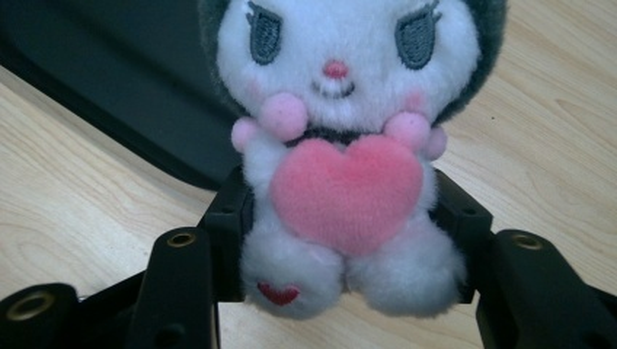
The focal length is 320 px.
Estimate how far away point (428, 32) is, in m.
0.07
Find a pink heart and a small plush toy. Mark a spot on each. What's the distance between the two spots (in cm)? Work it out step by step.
Pink heart: at (345, 192), depth ≈ 6.8 cm
Small plush toy: at (348, 73), depth ≈ 7.0 cm
Gap across the image ≈ 2.6 cm
Depth gap = 7.0 − 6.8 = 0.2 cm
Total distance = √(gap across the image² + depth gap²) = √(2.6² + 0.2²) = 2.6 cm
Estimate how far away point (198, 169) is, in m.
0.21
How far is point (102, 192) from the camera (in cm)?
21.0
